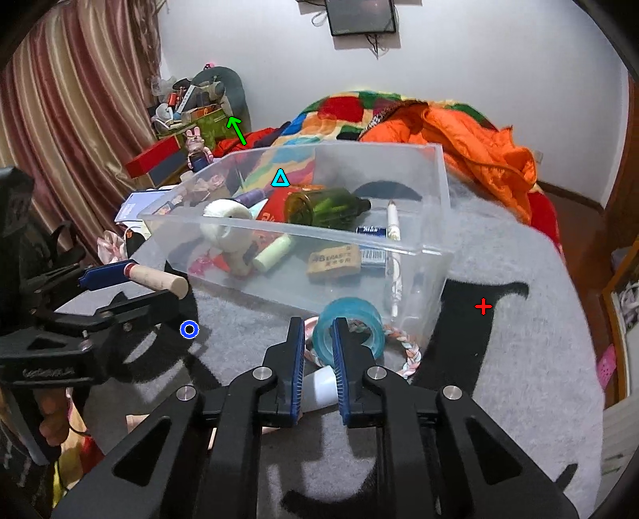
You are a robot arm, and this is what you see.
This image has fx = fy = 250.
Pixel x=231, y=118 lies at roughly 1.544 metres from the camera.
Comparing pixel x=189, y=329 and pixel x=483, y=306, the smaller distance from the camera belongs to pixel x=483, y=306.
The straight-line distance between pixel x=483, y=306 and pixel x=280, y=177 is 0.255 metres.
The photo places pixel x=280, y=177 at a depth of 0.287 metres.
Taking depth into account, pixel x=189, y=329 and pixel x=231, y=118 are 1.866 metres apart.
